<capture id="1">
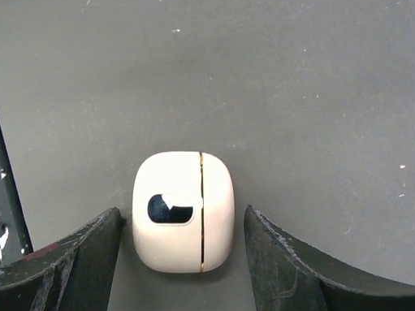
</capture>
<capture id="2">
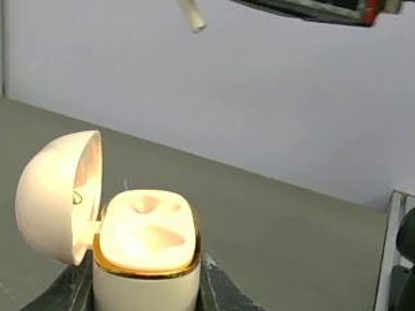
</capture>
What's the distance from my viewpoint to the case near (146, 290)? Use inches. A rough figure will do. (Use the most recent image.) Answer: 4
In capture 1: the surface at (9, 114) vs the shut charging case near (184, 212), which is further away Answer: surface at (9, 114)
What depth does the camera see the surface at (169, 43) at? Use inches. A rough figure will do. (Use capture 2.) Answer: 33
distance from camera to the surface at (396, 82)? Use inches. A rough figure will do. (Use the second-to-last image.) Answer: 7
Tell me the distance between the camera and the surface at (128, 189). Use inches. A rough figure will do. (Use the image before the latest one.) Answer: 6
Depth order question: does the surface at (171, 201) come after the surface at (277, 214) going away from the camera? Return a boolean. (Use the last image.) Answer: false
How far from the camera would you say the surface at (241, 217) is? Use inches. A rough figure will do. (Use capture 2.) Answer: 27
